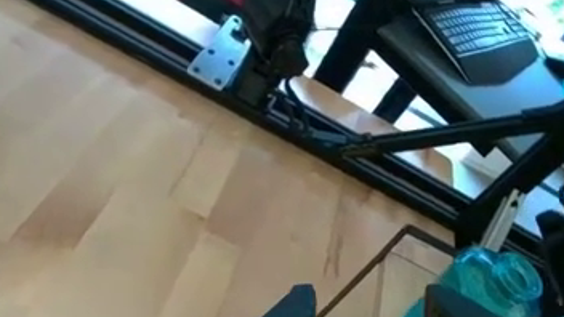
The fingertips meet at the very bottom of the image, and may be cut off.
> Can you confirm the teal vase near (495, 279) lies to the right of the end effector?
Yes
> Along the viewing direction, how far away is the teal vase near (495, 279)? (Unit: m) Digits only.
0.322
